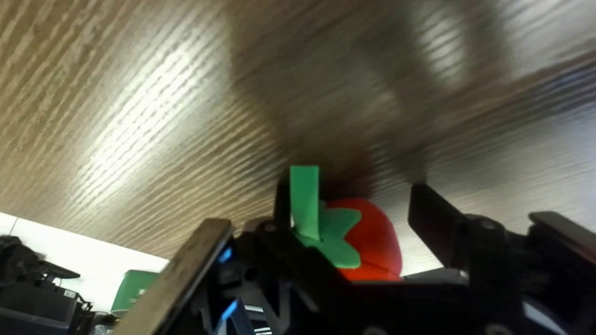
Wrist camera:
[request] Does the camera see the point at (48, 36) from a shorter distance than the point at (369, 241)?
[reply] Yes
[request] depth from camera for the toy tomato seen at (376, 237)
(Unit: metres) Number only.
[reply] 0.139
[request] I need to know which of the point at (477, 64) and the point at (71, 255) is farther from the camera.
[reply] point at (71, 255)
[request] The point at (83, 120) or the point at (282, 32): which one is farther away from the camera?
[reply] point at (83, 120)
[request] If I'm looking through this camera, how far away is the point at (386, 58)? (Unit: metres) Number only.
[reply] 0.099
